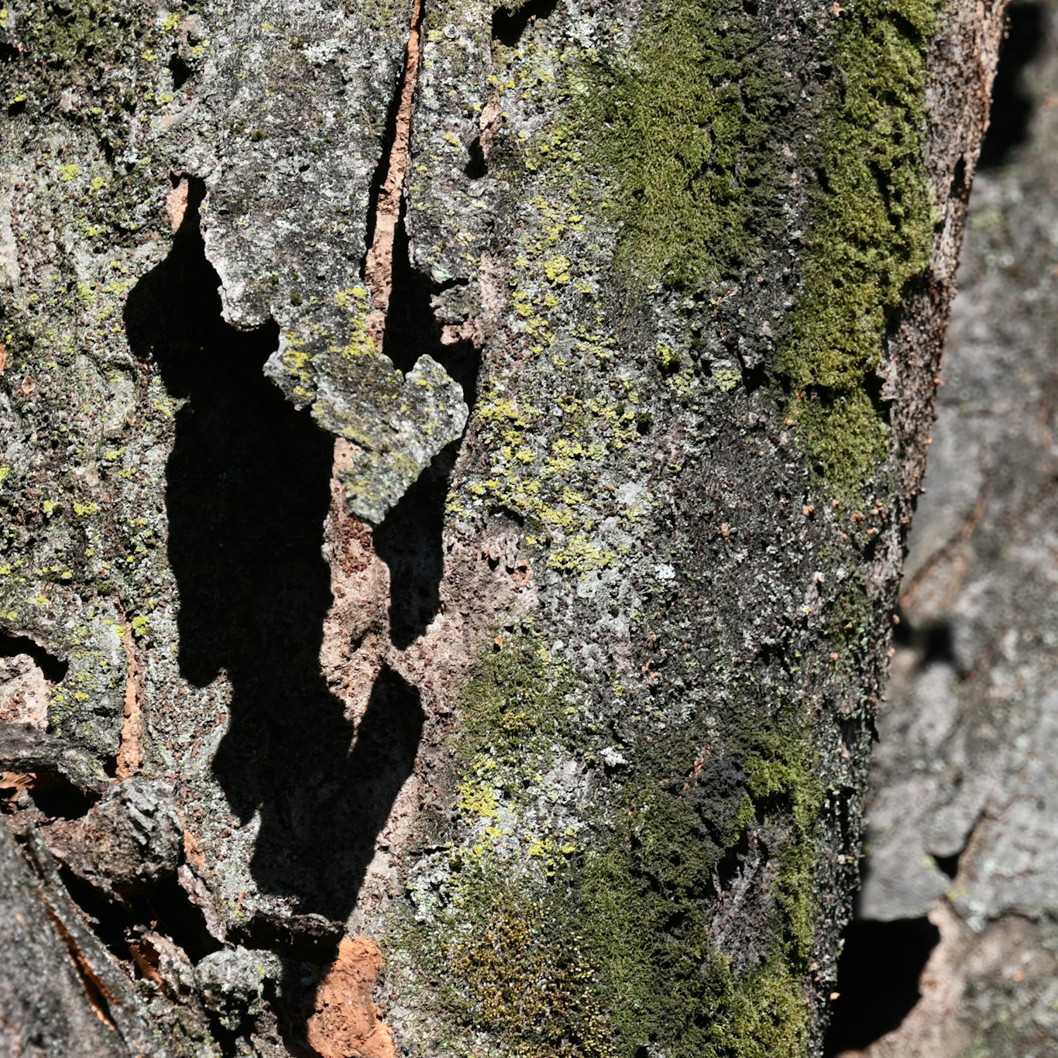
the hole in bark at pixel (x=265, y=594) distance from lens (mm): 846
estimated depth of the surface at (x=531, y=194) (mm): 858
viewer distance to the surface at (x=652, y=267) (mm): 864
